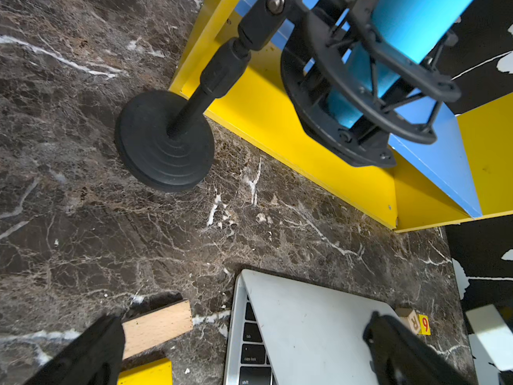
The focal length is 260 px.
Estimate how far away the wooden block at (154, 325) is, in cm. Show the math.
Actual size ≈ 2.6 cm
Edges: (149, 313), (161, 342)
Apparent size = √((161 - 149)² + (342 - 313)²) = 31 px
Distance = focal length · actual size / apparent size = 260 · 2.6 / 31 = 21.8 cm
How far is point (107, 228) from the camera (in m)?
0.23
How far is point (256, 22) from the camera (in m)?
0.15
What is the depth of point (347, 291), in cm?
39.8
